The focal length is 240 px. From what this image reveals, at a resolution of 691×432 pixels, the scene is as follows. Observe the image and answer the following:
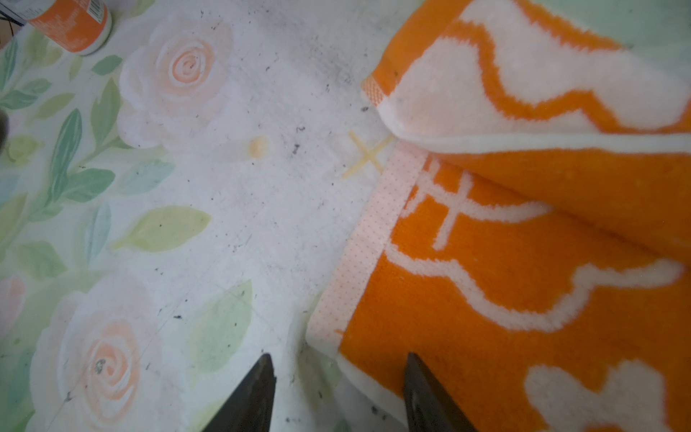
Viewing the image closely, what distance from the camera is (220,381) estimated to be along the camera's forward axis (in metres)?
0.116

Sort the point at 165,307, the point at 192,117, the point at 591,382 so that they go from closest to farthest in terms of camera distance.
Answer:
the point at 591,382
the point at 165,307
the point at 192,117

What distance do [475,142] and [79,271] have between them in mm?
227

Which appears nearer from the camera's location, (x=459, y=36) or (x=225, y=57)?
(x=459, y=36)

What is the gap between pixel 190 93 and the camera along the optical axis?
0.509 ft

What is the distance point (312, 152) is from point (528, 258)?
0.351 ft

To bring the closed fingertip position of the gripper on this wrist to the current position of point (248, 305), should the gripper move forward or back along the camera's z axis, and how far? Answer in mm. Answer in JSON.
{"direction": "forward", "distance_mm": 26}

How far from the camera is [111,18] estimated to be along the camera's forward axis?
188 mm

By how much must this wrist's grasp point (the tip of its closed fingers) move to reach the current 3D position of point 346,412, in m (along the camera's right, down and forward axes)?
(0.004, 0.022, 0.008)

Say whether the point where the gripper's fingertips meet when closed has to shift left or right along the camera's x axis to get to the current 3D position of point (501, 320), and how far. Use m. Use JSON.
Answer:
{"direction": "right", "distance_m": 0.065}

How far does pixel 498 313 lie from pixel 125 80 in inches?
10.34

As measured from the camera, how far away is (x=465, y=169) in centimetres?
10.9

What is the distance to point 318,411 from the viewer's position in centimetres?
10.5

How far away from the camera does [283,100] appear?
0.138m

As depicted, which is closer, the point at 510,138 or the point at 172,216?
the point at 510,138

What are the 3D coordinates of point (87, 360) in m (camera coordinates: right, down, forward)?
(-0.142, 0.069, 0.136)

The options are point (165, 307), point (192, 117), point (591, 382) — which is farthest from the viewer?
point (192, 117)

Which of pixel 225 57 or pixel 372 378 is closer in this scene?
pixel 372 378

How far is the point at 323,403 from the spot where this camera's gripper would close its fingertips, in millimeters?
23

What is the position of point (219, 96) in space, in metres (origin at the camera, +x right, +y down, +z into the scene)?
(-0.074, -0.077, 0.150)

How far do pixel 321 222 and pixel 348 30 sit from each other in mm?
105

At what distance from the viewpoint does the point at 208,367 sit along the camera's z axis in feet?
0.390

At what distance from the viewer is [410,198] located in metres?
0.113

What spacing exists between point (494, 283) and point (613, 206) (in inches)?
1.70

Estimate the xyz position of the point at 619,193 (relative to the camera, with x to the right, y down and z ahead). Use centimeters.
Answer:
(9.0, -1.1, 7.7)

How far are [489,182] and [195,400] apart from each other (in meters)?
0.167

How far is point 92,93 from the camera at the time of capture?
176mm
